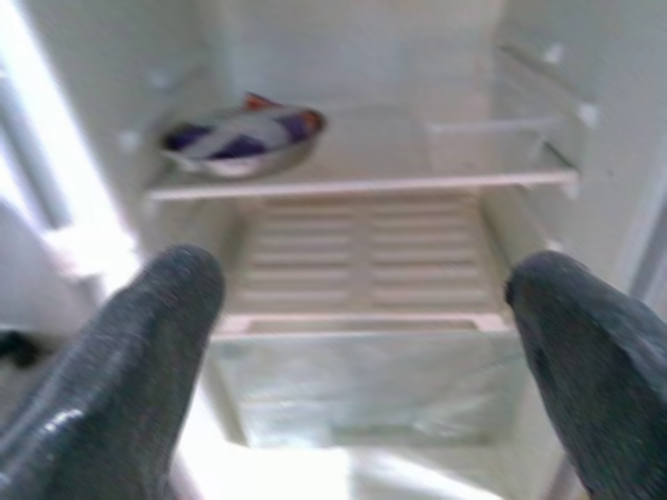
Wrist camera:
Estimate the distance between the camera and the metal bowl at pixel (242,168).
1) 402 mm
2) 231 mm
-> 1
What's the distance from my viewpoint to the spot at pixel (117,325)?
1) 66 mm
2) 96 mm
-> 1
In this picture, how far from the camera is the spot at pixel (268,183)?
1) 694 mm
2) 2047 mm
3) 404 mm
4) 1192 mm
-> 3
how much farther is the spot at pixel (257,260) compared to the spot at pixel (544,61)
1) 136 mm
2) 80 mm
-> 1
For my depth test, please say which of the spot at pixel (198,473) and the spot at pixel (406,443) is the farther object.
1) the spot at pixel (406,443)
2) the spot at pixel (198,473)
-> 1
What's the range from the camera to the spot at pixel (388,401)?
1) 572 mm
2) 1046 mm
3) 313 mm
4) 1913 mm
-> 1
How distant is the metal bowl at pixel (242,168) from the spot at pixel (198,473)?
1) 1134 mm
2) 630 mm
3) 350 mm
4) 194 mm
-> 3
